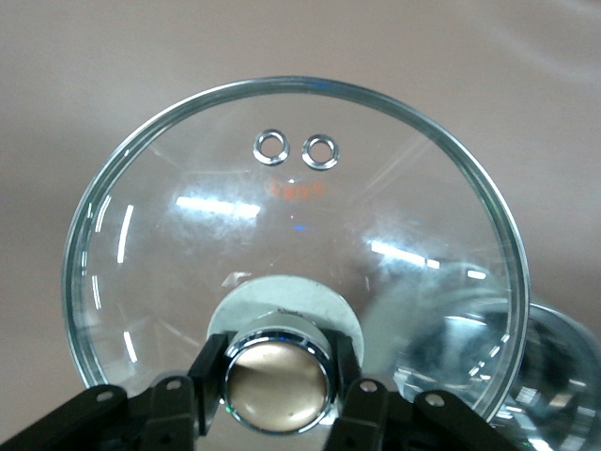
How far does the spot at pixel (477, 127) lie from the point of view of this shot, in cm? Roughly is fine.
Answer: About 44 cm
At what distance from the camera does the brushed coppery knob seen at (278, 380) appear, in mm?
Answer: About 133 mm
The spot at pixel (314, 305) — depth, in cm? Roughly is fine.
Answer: About 16 cm
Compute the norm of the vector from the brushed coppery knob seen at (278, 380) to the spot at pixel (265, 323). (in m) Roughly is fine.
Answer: About 0.02 m
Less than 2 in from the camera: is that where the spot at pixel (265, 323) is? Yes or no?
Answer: No
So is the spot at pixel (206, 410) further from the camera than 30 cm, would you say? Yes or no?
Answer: No
